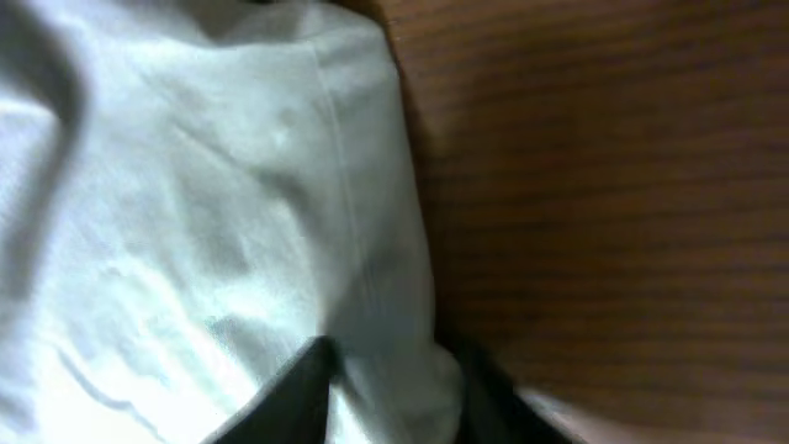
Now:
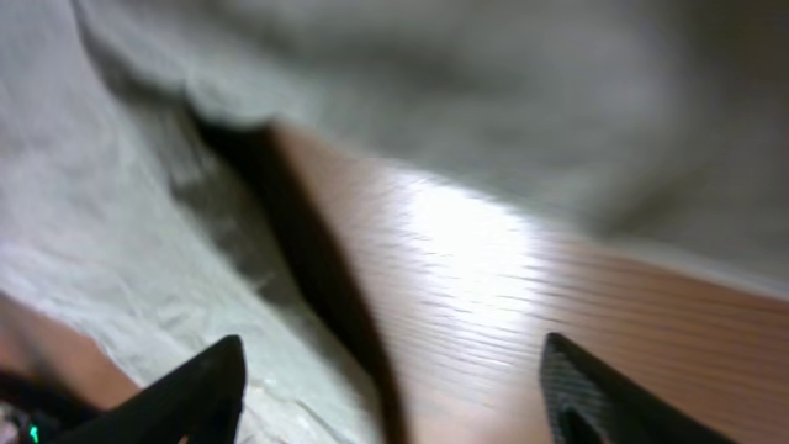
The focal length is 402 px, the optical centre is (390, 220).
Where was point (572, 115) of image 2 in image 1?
out of view
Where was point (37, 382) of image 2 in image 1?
out of view
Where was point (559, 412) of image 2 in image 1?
on the gripper
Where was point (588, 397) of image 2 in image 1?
on the gripper
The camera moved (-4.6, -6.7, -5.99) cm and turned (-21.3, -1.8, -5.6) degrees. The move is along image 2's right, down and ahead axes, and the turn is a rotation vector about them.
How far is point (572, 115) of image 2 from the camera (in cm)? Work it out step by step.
Same point in image 1: out of view, so can't triangulate
Depth ≈ 10.8 cm
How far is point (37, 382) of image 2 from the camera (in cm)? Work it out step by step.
Same point in image 1: out of view, so can't triangulate
Depth ≈ 45.0 cm
